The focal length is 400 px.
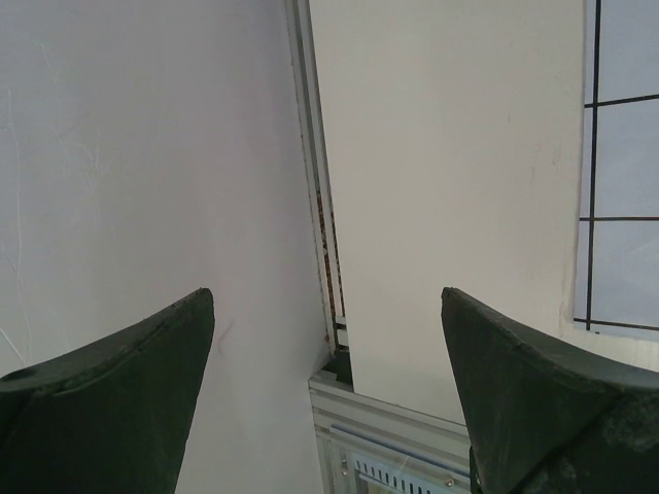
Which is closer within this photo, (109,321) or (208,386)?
(109,321)

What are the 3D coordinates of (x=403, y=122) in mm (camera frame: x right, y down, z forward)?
(64, -114, 366)

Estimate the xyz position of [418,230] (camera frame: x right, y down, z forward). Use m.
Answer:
(0.083, -0.017, 0.386)

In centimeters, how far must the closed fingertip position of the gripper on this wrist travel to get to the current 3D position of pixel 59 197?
24.1

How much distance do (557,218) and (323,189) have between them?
238 mm

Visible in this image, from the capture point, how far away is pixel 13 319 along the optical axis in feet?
0.874

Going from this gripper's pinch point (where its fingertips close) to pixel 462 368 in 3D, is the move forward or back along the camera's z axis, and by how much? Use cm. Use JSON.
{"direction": "back", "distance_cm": 2.5}

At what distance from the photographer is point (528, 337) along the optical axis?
0.311 feet

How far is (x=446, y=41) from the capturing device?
0.326 m

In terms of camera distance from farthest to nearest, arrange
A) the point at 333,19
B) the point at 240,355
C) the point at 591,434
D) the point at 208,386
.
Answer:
the point at 240,355, the point at 208,386, the point at 333,19, the point at 591,434

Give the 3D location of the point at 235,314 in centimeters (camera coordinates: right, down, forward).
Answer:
(-10.3, 7.0, 42.3)

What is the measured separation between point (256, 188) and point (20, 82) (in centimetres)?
21.8

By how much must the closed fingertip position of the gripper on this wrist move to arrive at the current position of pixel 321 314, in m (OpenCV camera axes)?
(-0.012, 0.072, 0.395)

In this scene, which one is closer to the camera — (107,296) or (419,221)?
(107,296)

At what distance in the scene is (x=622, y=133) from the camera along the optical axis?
27.7 cm

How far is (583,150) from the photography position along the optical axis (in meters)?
0.292

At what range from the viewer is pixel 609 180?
28.9 cm

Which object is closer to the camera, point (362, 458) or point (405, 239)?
point (405, 239)

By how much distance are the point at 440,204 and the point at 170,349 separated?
0.993ft

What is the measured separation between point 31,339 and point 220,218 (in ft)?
0.602

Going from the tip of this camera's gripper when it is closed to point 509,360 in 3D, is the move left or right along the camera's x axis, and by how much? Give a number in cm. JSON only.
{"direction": "right", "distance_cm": 4.3}

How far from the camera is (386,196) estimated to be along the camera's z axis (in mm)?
396

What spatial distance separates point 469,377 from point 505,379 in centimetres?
2.5

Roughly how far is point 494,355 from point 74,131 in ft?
1.037

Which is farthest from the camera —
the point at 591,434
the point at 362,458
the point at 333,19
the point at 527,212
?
the point at 362,458

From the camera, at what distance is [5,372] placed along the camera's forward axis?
265 millimetres

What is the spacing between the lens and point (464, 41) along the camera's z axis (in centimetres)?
31.8
